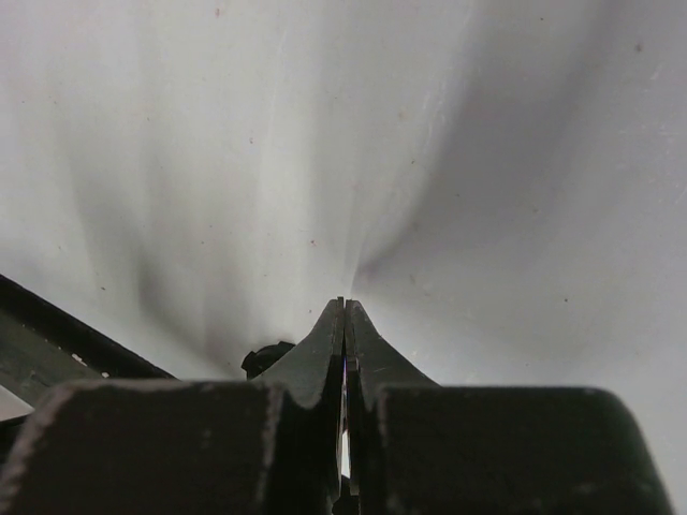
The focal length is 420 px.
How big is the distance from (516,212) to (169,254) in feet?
0.51

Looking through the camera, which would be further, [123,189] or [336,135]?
[123,189]

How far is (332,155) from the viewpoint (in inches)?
5.45

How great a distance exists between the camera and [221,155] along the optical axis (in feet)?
0.52

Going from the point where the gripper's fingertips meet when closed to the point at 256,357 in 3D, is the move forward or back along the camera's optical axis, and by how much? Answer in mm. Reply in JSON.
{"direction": "forward", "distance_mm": 51}

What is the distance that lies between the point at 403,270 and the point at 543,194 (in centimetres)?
5.2

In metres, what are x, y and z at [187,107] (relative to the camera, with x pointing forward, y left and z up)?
(0.155, 0.060, 0.057)

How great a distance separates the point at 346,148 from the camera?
5.32 inches

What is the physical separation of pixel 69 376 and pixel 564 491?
0.37 m

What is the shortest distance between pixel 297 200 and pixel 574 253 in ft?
0.30

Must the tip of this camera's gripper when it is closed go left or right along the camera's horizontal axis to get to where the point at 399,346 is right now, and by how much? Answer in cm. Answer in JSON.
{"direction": "right", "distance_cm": 2.1}

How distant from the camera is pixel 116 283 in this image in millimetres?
233

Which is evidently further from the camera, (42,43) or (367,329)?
(42,43)

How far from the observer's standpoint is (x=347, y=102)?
12.8cm

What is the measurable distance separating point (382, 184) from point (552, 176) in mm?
50

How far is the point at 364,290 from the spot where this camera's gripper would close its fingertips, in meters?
0.01

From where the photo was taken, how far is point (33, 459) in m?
0.03

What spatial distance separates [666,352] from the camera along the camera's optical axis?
0.12 m

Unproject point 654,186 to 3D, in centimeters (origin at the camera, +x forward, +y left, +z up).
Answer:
(10.4, -7.6, 1.9)

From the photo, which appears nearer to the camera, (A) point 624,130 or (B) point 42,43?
(A) point 624,130

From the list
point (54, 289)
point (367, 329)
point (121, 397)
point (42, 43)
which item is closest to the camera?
point (121, 397)

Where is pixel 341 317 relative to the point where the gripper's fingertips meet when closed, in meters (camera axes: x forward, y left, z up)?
(-0.027, 0.001, 0.000)

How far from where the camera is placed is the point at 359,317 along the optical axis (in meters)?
0.12

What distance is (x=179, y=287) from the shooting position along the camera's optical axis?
20.9cm

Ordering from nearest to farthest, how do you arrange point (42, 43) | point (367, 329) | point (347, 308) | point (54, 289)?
1. point (367, 329)
2. point (347, 308)
3. point (42, 43)
4. point (54, 289)

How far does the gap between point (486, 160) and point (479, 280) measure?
1.55 inches

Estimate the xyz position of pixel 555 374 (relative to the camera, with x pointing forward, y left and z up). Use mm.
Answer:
(140, -70, -38)
